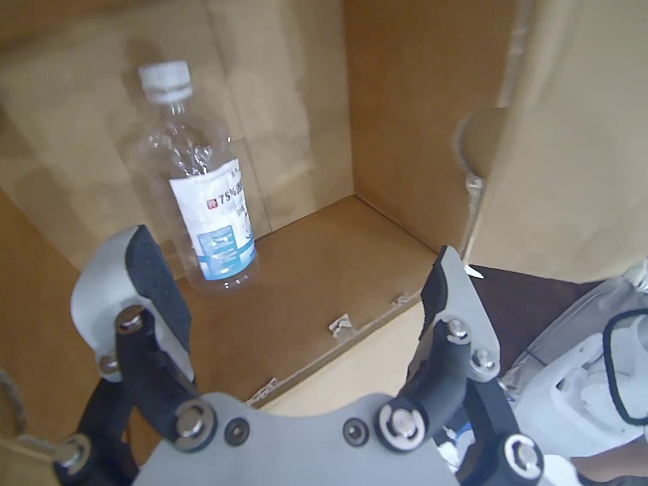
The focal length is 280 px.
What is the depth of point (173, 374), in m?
0.074
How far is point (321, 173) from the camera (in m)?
0.311
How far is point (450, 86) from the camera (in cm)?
17.8
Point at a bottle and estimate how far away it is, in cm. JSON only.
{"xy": [191, 166], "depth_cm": 18.9}
